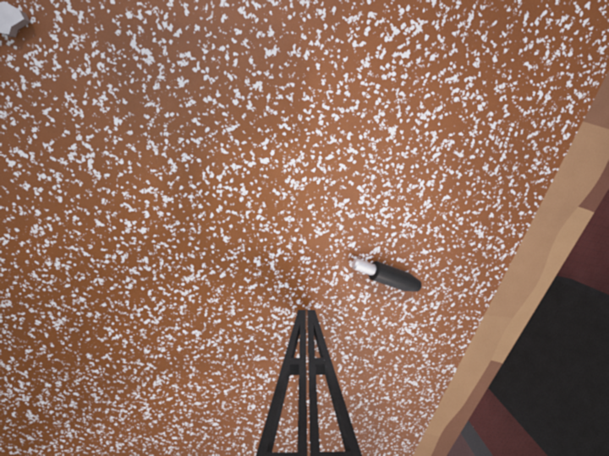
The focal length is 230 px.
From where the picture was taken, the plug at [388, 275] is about 11cm away.
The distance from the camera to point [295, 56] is 8cm.
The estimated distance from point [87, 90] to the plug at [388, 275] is 14cm.
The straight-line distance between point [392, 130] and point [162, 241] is 11cm.
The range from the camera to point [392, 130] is 10cm.
